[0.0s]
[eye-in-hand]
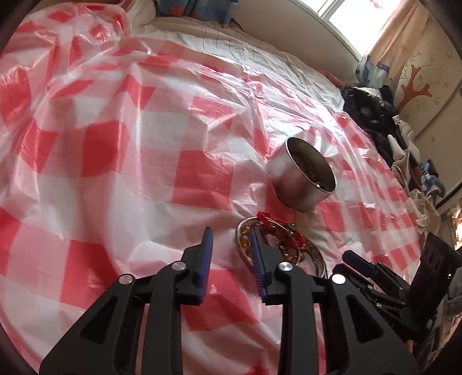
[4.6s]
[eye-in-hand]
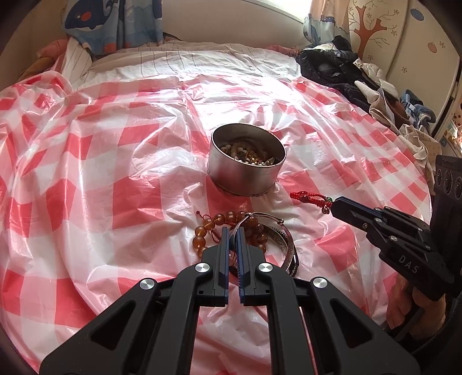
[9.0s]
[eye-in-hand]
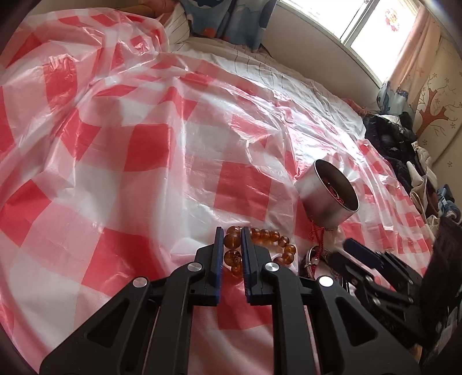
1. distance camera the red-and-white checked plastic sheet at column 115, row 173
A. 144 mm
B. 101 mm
A
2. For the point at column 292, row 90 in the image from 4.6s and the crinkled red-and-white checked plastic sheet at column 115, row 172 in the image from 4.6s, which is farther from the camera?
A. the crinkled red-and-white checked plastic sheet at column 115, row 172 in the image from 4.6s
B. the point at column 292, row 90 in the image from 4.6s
B
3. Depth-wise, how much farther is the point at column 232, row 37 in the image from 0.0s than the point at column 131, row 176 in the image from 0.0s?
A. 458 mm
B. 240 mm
A
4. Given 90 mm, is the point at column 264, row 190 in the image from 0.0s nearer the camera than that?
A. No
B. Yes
A
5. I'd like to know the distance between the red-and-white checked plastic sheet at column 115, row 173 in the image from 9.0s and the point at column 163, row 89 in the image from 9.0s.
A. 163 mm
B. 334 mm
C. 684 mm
A
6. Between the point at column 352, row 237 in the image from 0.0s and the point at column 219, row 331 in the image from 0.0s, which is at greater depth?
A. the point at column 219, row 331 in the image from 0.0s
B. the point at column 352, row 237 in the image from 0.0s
B
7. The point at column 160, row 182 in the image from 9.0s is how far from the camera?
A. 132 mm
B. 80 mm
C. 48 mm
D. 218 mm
A
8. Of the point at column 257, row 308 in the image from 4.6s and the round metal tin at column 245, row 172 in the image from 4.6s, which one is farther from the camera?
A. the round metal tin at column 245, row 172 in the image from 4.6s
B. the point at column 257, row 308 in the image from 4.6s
A
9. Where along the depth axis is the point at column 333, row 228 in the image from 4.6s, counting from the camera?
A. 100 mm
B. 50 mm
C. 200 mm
C
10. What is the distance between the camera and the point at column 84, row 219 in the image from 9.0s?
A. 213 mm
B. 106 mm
B
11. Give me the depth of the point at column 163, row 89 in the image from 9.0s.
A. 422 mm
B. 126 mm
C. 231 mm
C
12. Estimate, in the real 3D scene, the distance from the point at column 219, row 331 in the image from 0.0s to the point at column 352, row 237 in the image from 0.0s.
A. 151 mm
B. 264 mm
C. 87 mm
B
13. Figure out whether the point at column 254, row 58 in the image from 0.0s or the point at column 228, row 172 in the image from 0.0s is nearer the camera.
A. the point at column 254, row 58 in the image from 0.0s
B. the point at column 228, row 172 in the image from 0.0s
B
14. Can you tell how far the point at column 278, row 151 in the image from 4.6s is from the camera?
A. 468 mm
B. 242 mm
B
